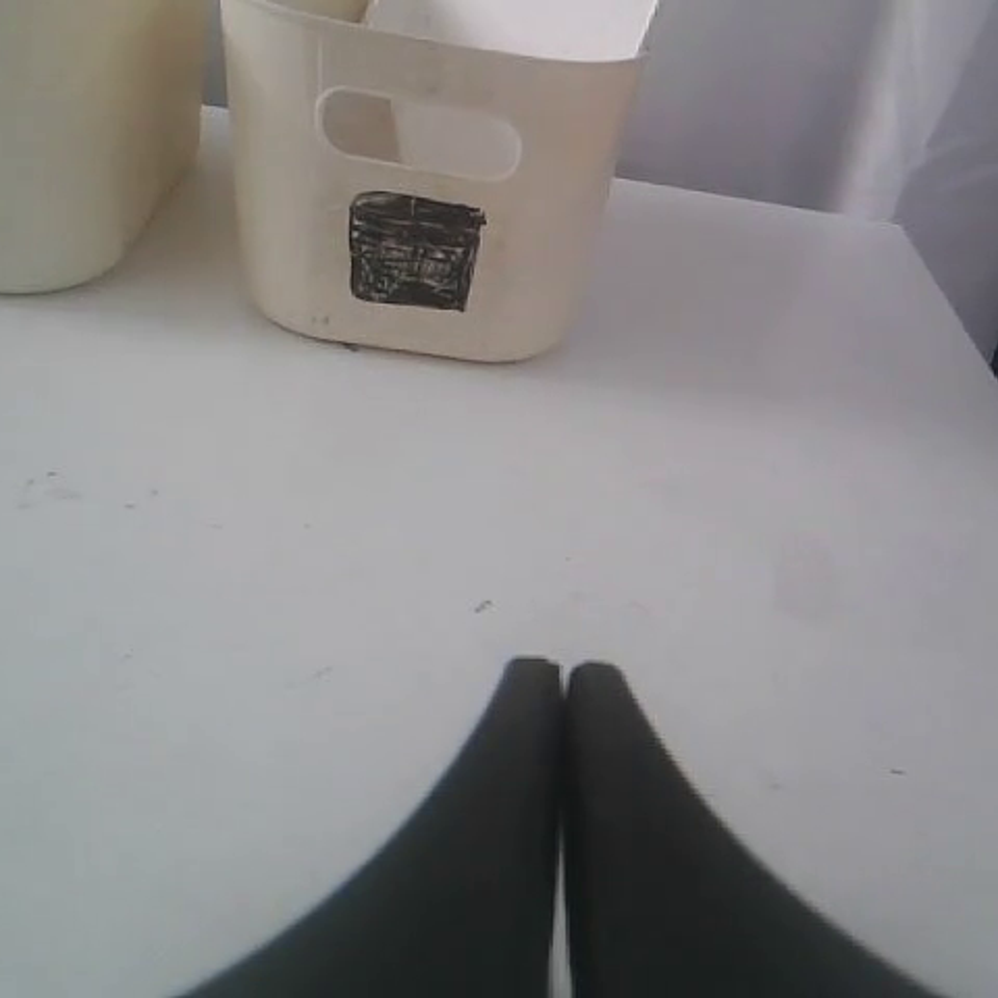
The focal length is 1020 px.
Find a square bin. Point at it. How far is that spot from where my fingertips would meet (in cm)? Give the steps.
Where the fingertips would meet: at (558, 729), depth ≈ 12.0 cm
Square bin: at (433, 198), depth ≈ 41.8 cm
Forward = object depth - fingertip depth = 41.8 - 12.0 = 29.8 cm
Right of the fingertips ≈ -5.2 cm
Down from the fingertips ≈ -13.7 cm
Total distance = √(forward² + right² + down²) = √(29.8² + (-5.2)² + (-13.7)²) = 33.2 cm
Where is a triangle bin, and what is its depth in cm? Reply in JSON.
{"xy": [23, 144], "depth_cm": 41.6}
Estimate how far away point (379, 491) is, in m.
0.396
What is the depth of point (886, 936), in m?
0.279
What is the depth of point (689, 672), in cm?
35.1
